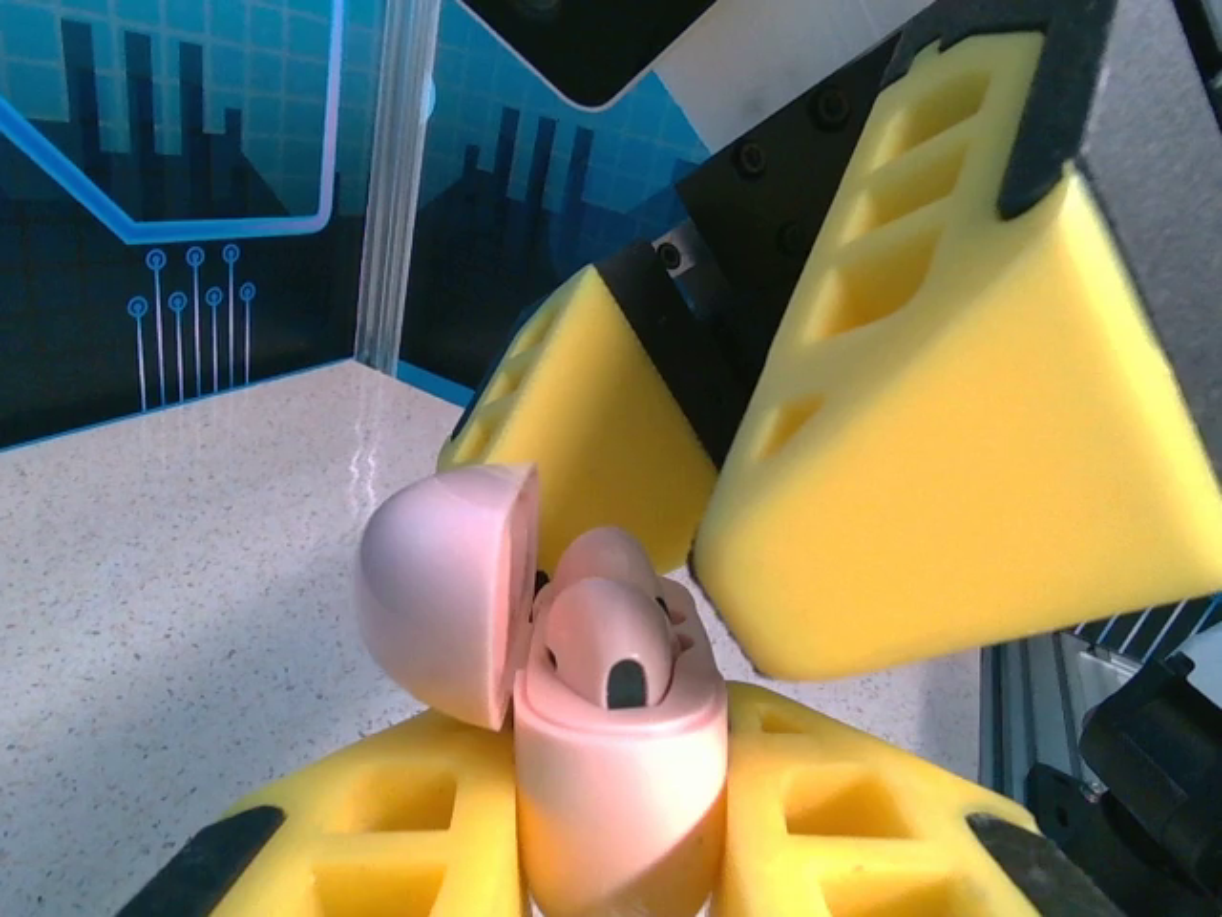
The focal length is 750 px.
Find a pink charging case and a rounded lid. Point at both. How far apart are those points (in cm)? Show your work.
Pink charging case: pixel (600, 658), depth: about 6.5 cm
Rounded lid: pixel (451, 543), depth: about 6.4 cm
Difference in the image plane: about 1.6 cm
Depth difference = 6.5 - 6.4 = 0.1 cm
Total distance = sqrt(difference in the image plane^2 + depth difference^2) = sqrt(1.6^2 + 0.1^2) = 1.6 cm
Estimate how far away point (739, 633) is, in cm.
6.1
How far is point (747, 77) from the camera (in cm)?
12.2
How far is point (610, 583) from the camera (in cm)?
6.9
